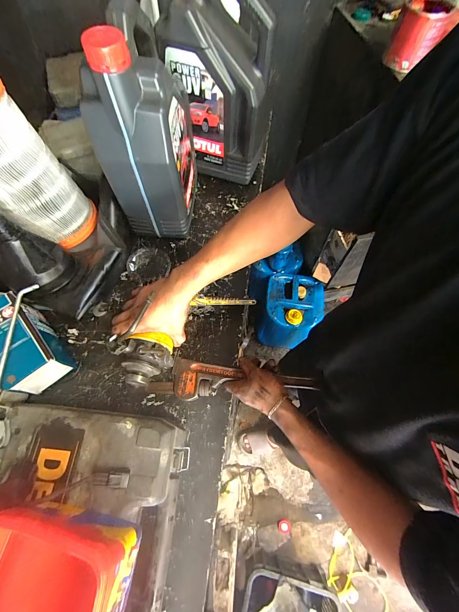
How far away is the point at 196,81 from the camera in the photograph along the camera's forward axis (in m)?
0.54

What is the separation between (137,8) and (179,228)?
0.33 meters

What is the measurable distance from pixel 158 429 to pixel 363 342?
0.32 meters

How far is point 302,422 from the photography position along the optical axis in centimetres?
36.9

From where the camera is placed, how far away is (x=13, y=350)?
1.455 ft

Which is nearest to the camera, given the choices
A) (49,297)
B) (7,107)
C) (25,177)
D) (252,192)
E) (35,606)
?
(35,606)

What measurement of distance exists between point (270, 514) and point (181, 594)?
3.141 ft

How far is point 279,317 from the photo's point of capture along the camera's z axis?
114.0 centimetres

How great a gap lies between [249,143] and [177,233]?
0.27m

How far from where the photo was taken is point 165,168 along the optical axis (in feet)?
1.53

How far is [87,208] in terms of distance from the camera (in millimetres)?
594

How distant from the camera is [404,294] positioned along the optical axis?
22.7cm

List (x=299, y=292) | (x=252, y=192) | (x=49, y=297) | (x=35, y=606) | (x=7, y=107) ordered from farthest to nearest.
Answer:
1. (x=299, y=292)
2. (x=252, y=192)
3. (x=49, y=297)
4. (x=7, y=107)
5. (x=35, y=606)

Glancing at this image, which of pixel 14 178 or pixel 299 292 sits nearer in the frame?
pixel 14 178

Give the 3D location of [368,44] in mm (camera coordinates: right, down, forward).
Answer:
(389, -722, 750)

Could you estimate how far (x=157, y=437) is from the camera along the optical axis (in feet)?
1.24

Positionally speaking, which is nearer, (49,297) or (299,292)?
(49,297)

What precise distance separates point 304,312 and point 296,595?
110.2cm

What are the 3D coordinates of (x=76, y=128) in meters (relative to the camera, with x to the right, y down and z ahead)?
(-0.399, -0.459, 0.704)

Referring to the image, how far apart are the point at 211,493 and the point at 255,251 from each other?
0.42m

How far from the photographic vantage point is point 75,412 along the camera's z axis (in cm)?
40.1

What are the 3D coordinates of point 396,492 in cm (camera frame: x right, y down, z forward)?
(20.0, 22.4, 29.0)

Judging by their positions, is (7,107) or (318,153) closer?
(318,153)
